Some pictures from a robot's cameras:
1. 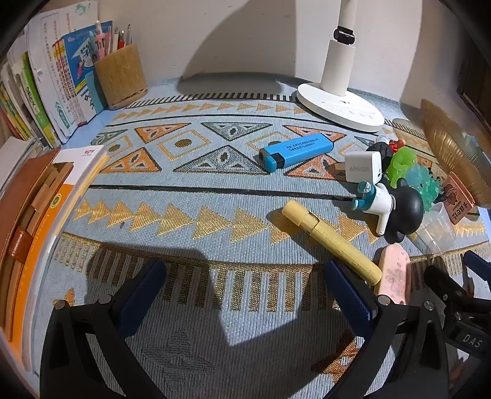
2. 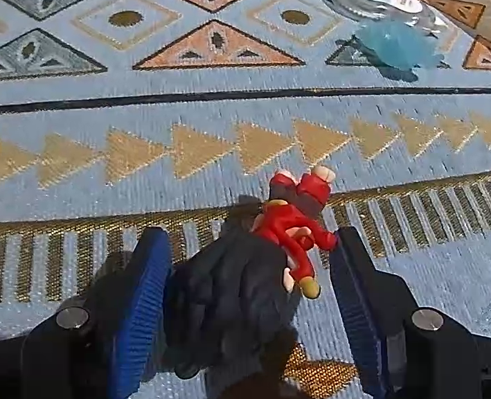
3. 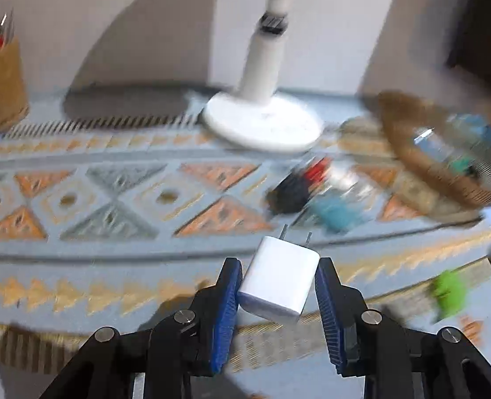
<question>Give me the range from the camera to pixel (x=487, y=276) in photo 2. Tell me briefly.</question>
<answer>Close to 16 cm.</answer>
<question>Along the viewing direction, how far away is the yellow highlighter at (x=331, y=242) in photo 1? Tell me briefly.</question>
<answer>Its depth is about 11 cm.</answer>
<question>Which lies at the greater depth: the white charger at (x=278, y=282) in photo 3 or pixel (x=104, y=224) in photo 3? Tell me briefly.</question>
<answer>Pixel (x=104, y=224) in photo 3 is farther.</answer>
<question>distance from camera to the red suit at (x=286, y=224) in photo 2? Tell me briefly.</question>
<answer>The depth is 12 cm.</answer>
